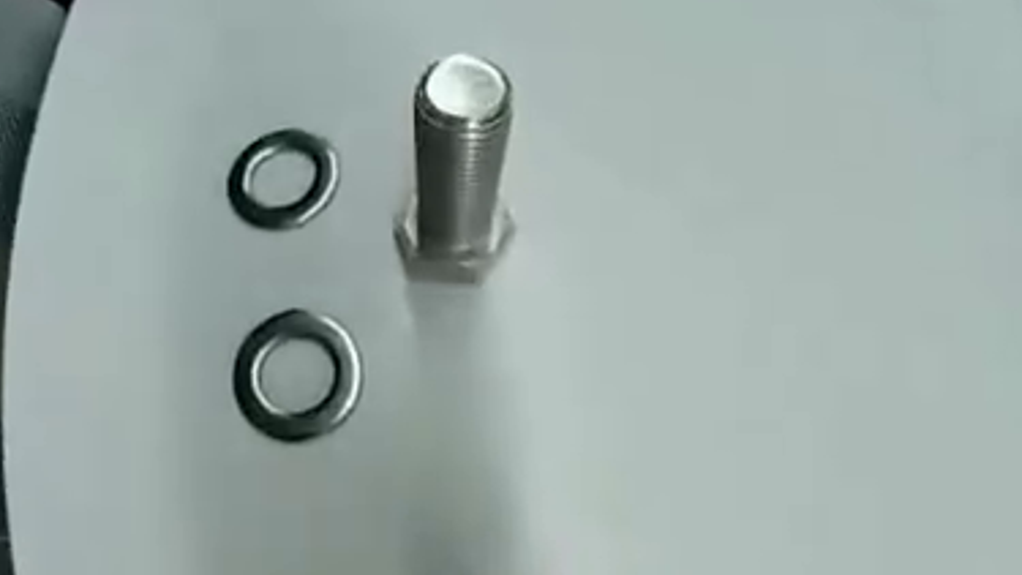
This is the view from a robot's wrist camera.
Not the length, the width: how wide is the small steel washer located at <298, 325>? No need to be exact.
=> ~4 centimetres
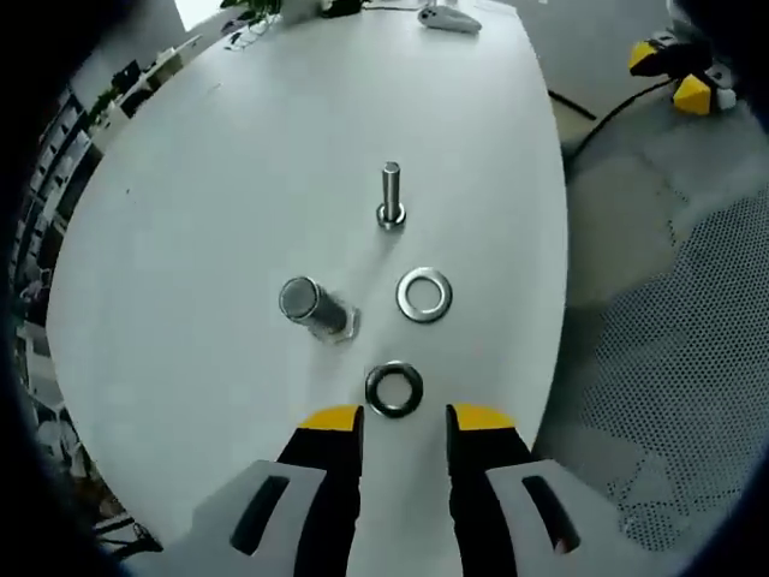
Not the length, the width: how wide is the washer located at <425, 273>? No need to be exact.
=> ~4 centimetres
